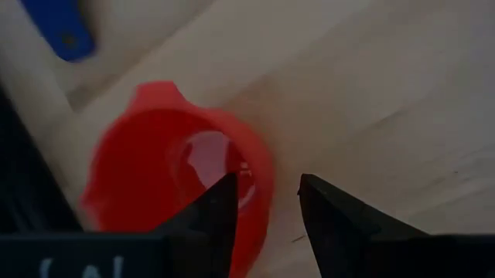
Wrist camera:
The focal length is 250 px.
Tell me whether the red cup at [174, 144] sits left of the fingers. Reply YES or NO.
YES
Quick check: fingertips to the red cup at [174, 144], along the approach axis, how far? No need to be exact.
around 3 cm
